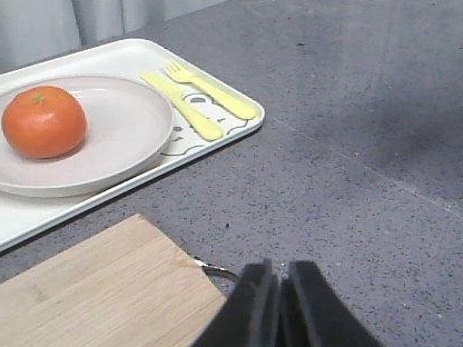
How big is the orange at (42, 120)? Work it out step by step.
Real size ≈ 6.5 cm
Endpoints: (32, 88), (54, 156)
Apparent size = √((54 − 32)² + (156 − 88)²) = 71 px
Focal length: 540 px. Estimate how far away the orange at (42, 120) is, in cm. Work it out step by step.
Distance = focal length × real size / apparent size = 540 × 6.5 / 71 = 49.4 cm
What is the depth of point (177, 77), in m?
0.657
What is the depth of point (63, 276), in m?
0.394
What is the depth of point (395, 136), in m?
0.584
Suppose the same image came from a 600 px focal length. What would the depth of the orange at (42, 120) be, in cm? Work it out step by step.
Distance = focal length × real size / apparent size = 600 × 6.5 / 71 = 54.9 cm
